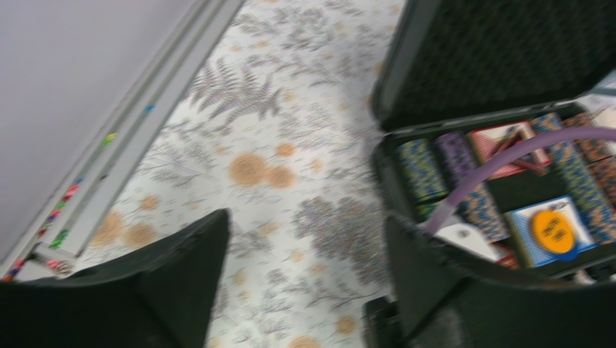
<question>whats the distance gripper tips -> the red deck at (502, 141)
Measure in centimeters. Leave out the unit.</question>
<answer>35.4</answer>
